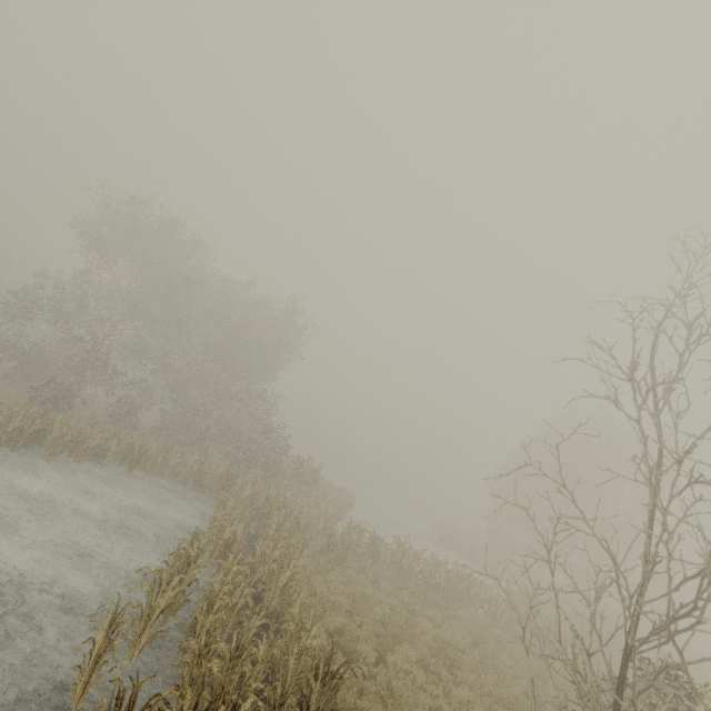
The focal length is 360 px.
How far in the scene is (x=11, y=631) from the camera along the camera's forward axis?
626cm

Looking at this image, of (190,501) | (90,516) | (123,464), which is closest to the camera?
(90,516)

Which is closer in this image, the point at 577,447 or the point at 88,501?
the point at 88,501

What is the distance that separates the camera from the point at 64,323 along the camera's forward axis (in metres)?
25.1

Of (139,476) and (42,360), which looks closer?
(139,476)

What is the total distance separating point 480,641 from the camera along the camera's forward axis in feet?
42.0

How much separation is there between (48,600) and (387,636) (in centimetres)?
867

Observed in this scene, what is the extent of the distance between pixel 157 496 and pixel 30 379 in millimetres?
19978

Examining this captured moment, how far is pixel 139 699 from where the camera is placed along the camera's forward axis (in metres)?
5.89

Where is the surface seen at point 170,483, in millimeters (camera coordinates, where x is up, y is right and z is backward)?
(-6801, -9805, -18844)

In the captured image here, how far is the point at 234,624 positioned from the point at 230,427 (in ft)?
76.4

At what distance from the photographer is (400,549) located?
17.5 meters

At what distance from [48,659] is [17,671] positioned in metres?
0.46

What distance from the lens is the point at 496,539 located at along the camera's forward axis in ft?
112

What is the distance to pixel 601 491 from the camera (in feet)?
105

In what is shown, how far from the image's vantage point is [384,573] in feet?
56.0

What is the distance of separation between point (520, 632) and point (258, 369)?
2363 cm

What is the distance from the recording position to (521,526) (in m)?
32.6

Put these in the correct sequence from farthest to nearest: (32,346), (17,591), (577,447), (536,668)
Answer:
(577,447), (32,346), (536,668), (17,591)

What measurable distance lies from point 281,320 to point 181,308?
32.5 ft

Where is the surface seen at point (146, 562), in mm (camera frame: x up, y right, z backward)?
(-5947, -6010, -10203)

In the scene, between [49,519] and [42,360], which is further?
[42,360]

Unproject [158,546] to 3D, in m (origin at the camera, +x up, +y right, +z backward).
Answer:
(-6.15, -6.37, -11.48)
